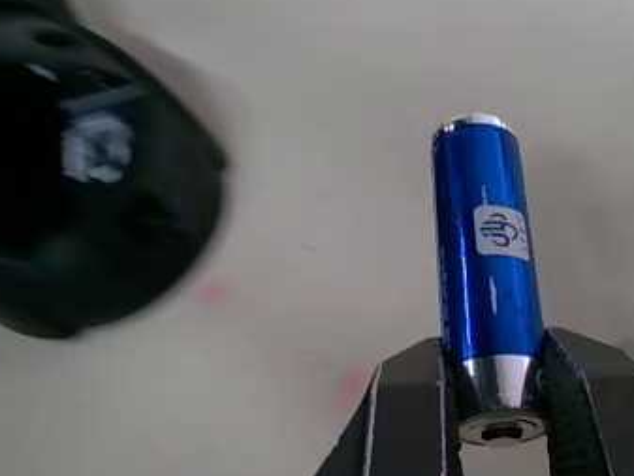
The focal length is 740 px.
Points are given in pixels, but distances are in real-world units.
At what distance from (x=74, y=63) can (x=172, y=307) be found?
5.6cm

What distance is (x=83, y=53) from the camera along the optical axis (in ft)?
0.562

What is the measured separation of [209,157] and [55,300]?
0.045 meters

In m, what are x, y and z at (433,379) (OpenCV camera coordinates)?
(0.014, 0.016, 0.085)

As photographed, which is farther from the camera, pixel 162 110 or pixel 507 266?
pixel 162 110

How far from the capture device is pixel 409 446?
6.9 cm

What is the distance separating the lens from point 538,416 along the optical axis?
89 mm

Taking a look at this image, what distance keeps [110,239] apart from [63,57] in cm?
4.3

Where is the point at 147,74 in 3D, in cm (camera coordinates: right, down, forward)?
(-3.7, -3.6, 17.5)

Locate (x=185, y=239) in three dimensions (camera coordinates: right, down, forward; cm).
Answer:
(-2.7, 0.1, 16.0)

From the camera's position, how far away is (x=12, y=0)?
0.190 metres

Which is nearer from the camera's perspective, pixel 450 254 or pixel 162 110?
pixel 450 254

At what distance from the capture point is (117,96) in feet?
0.537

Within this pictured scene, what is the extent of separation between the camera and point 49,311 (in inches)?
6.10

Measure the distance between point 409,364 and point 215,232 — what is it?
0.275ft

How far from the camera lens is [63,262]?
0.152 meters

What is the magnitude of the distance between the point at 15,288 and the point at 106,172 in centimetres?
2.9

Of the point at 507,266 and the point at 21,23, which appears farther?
the point at 21,23

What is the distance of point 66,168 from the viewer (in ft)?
0.514

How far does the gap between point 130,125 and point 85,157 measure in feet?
0.037

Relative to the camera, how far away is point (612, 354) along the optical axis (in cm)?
8.5
